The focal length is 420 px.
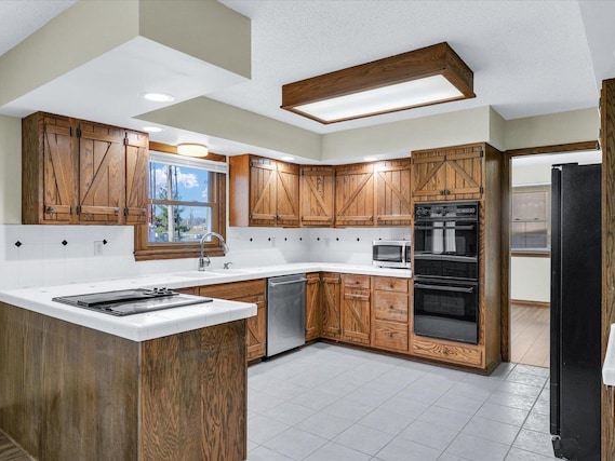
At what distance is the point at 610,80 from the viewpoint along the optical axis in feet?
6.74

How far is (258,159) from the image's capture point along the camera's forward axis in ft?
15.8

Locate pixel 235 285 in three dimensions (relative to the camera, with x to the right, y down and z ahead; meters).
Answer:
(-0.70, 0.53, 4.09)

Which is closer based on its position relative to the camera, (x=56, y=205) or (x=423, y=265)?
(x=56, y=205)

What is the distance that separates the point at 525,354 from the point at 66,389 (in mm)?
4561

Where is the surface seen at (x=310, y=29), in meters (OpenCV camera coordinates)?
(0.02, -1.22, 2.55)

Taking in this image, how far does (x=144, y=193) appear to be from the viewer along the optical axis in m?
3.66

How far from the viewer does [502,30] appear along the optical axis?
2.55 metres

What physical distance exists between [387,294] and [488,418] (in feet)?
5.69

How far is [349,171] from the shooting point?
209 inches

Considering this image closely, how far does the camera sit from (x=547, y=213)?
7.47 meters

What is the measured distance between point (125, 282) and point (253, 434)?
5.24 feet

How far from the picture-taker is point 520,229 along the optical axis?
7818 mm

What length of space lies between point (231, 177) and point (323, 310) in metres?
1.94

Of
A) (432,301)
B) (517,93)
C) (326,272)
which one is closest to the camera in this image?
(517,93)

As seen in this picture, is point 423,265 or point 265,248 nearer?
point 423,265

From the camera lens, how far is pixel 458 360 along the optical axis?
4.21 metres

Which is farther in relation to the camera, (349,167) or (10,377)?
(349,167)

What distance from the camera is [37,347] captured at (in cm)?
258

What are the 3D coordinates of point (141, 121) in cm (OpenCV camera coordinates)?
(-131, -86, 332)

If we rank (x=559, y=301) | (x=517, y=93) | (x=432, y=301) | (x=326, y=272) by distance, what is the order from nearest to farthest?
(x=559, y=301)
(x=517, y=93)
(x=432, y=301)
(x=326, y=272)

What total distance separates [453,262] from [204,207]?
2.74 m

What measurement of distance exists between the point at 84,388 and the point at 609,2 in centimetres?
279
